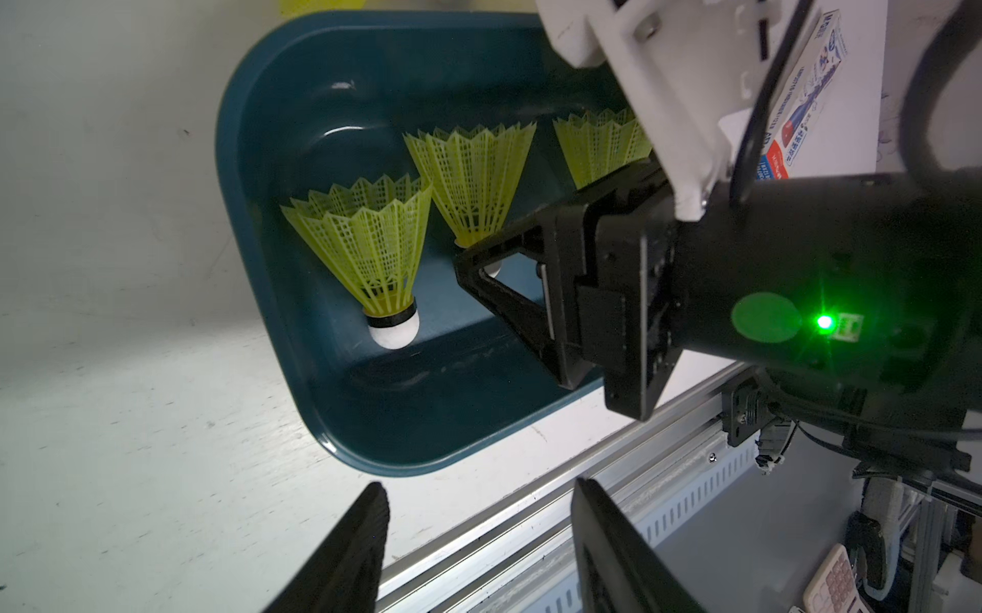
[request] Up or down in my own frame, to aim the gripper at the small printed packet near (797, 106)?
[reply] up
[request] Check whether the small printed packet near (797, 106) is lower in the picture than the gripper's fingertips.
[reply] no
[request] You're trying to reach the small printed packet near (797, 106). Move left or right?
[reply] right
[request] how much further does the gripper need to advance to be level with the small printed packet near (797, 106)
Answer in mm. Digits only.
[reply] 313
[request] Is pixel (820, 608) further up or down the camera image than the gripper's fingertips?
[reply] down
